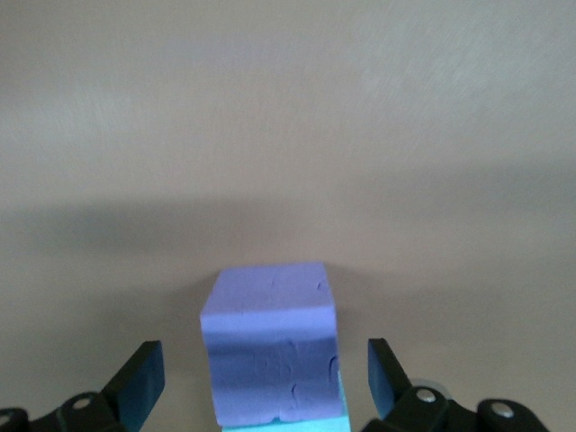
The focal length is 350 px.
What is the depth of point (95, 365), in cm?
22.7
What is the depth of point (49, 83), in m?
0.19
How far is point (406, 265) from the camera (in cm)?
21.1
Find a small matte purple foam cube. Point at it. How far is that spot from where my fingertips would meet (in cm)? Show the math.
Where the fingertips would meet: pixel (267, 344), depth ≈ 16.4 cm
Small matte purple foam cube: pixel (268, 315), depth ≈ 14.4 cm
Ahead = object depth − fingertip depth = 14.4 − 16.4 = -2.0 cm
Right of the fingertips ≈ 0.2 cm
Down from the fingertips ≈ -1.9 cm
Total distance = √(ahead² + right² + down²) = √((-2.0)² + 0.2² + (-1.9)²) = 2.8 cm
